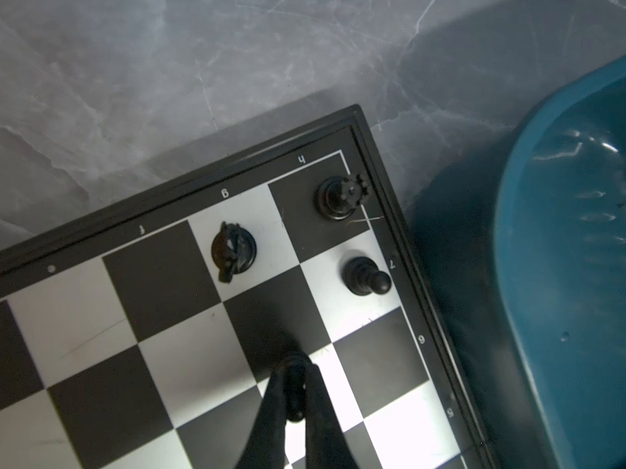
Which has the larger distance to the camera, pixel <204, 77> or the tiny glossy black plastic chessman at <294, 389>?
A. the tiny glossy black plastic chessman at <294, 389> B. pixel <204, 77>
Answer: B
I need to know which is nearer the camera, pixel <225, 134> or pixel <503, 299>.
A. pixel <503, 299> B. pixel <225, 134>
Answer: A
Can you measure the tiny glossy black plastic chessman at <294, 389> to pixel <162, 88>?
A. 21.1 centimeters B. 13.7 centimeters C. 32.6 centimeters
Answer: B
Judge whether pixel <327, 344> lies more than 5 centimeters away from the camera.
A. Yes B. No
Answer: A
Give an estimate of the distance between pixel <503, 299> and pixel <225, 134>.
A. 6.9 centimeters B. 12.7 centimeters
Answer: B
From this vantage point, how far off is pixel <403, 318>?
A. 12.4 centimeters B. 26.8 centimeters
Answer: A
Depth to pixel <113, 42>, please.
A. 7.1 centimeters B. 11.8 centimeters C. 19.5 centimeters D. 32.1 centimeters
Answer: B
